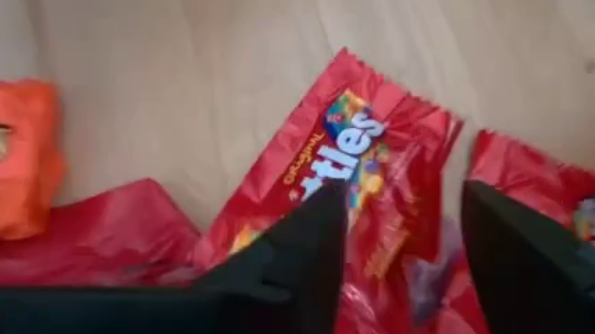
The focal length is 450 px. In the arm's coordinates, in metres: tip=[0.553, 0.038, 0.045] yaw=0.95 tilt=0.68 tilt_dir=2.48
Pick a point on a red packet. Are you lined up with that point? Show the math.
Red packet: at (366, 135)
Spot straight below the gripper: (394, 207)
Error right in the picture ≈ -0.008 m
Error up in the picture ≈ 0.024 m
Picture right, in the arm's axes = (cos(yaw), sin(yaw)) = (cos(0.95), sin(0.95)) = (0.582, 0.813)
Picture up, in the arm's axes = (-sin(yaw), cos(yaw)) = (-0.813, 0.582)
Move = error right × picture right + error up × picture up = -0.008 × (0.582, 0.813) + 0.024 × (-0.813, 0.582) = (-0.024, 0.007) m
Goal = tip + move = (0.553, 0.038) + (-0.024, 0.007) = (0.529, 0.045) m
Distance to move = √((-0.024)² + 0.007²) = 0.025 m
Lined up (within 0.02 m)? 0.025 ≥ 0.02, so no
